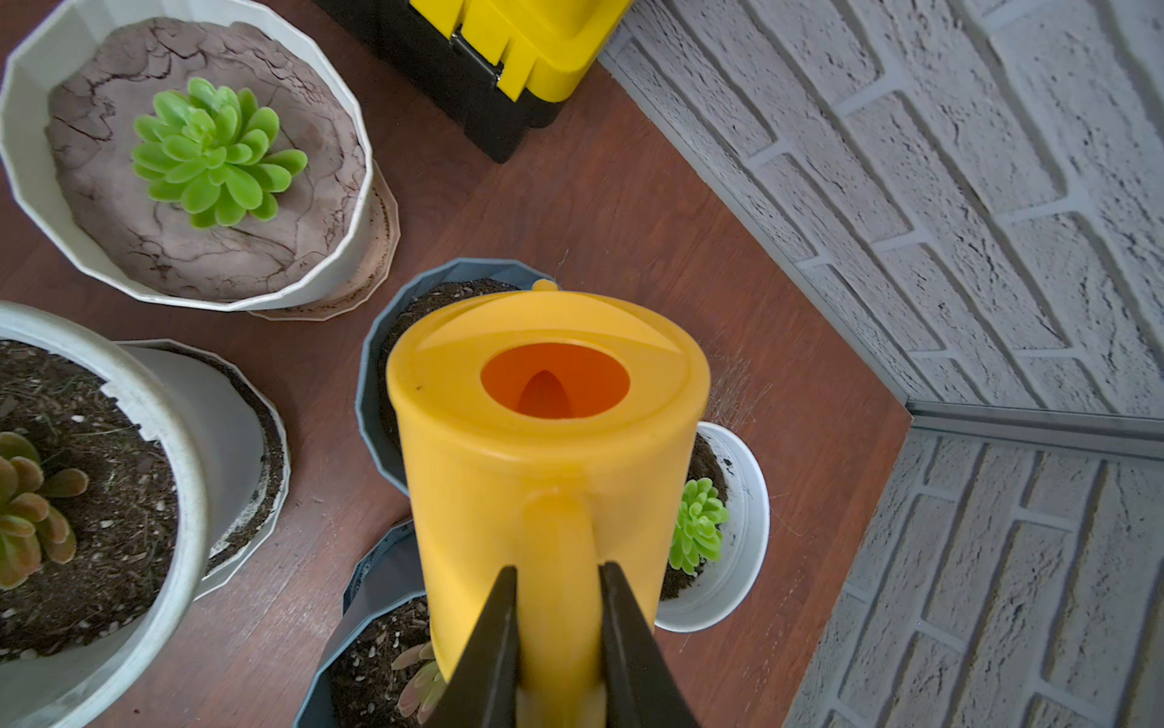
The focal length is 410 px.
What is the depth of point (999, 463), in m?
0.482
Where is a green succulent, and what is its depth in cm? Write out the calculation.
Location: (204, 160)
Endpoints: (181, 204), (253, 93)
Apparent span = √((253 - 181)² + (204 - 93)²) = 132 px
Actual span ≈ 6.1 cm
Depth = focal length × actual span / apparent span = 410 × 6.1 / 132 = 18.9 cm
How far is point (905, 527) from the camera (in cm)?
52.0
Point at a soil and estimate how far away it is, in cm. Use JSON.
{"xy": [79, 600], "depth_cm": 19.4}
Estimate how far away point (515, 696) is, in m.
0.067
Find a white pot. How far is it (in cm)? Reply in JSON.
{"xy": [79, 34], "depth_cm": 18.2}
